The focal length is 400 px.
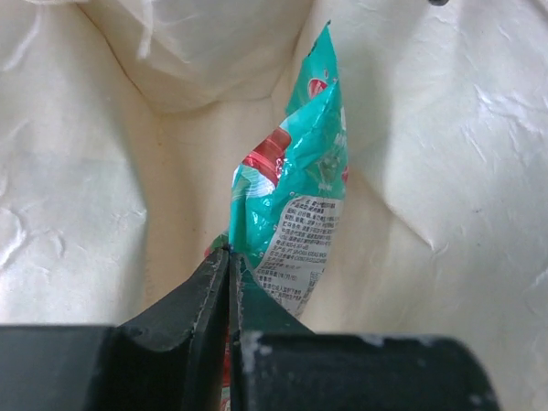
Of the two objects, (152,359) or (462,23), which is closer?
(152,359)

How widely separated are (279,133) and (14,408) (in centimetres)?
12.6

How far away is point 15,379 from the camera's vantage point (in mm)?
29

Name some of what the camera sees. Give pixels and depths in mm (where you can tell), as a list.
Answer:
- beige canvas tote (40, 172)
- teal-red snack packet (299, 195): 148 mm

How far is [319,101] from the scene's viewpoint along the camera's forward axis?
0.141 m

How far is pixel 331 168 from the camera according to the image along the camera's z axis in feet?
0.498

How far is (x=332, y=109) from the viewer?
0.467 ft

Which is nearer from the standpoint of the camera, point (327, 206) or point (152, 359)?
point (152, 359)

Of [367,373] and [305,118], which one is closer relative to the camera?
[367,373]

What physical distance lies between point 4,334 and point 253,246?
0.119 metres

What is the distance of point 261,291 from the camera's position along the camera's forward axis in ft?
0.329

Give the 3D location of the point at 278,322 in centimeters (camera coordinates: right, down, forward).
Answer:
(0.1, 2.4, 8.1)

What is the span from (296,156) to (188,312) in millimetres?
75

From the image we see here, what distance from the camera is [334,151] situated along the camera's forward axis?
0.150 m

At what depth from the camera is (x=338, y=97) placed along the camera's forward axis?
0.144m

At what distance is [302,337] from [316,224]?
0.125 meters

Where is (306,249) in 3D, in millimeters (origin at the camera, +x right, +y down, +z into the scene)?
(13, 18, 160)

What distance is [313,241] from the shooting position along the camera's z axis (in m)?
0.160
